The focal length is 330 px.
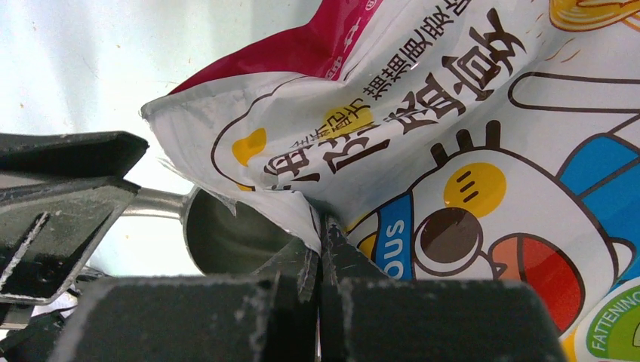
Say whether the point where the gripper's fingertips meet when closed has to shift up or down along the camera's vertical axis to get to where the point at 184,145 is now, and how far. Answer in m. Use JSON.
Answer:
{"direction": "up", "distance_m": 0.035}

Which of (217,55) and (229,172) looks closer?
(229,172)

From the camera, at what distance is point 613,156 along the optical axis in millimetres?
167

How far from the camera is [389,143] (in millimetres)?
172

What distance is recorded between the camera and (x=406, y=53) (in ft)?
0.651

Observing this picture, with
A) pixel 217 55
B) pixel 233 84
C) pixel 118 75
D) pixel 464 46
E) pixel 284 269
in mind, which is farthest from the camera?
pixel 118 75

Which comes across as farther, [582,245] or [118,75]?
[118,75]

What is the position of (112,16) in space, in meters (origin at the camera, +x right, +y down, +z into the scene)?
(-0.241, -0.190, 0.367)

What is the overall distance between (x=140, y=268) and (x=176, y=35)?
0.332 m

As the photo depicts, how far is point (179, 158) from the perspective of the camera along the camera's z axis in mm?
155

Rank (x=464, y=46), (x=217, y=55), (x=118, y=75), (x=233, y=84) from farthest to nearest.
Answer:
1. (x=118, y=75)
2. (x=217, y=55)
3. (x=464, y=46)
4. (x=233, y=84)

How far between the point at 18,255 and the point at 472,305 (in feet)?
0.601

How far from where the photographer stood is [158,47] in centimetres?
35.4

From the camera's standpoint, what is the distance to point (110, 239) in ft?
1.593

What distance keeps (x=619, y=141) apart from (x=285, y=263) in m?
0.188

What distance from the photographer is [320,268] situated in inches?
3.42

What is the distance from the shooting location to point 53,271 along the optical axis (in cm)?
15.5

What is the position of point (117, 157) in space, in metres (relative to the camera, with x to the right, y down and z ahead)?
(-0.097, -0.012, 0.152)

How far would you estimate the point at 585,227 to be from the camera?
0.539 ft

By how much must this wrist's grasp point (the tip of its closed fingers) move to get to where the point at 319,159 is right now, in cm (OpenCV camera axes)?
(-0.1, -2.8, 0.6)

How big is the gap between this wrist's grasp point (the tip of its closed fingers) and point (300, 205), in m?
0.022

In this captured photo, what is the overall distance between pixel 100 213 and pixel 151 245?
353 millimetres

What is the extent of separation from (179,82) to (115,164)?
0.234 meters

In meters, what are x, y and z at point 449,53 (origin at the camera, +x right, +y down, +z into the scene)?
(0.079, -0.080, 0.200)

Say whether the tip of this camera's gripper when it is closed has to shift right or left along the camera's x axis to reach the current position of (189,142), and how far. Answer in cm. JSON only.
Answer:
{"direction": "left", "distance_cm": 6.4}

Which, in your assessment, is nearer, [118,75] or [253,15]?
[253,15]

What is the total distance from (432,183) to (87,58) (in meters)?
0.444
